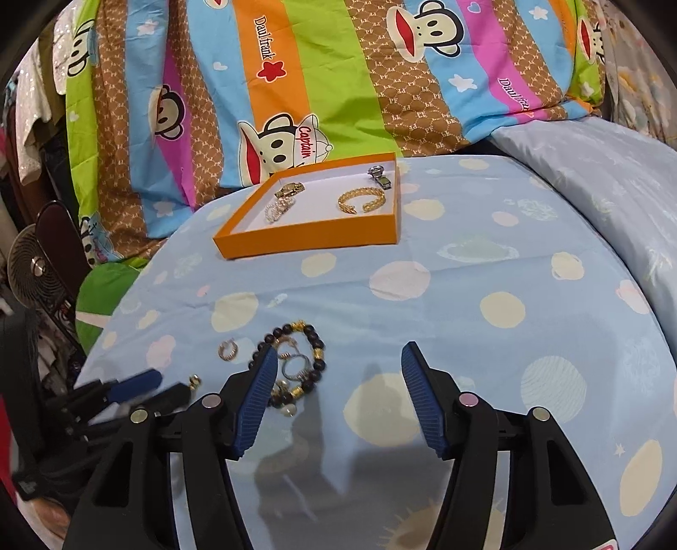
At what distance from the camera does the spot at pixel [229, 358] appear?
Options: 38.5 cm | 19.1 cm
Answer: 19.1 cm
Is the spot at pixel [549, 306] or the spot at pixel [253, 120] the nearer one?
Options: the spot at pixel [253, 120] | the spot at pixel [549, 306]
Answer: the spot at pixel [549, 306]
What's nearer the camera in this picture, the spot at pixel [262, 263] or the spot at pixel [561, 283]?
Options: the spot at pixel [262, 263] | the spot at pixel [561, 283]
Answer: the spot at pixel [561, 283]
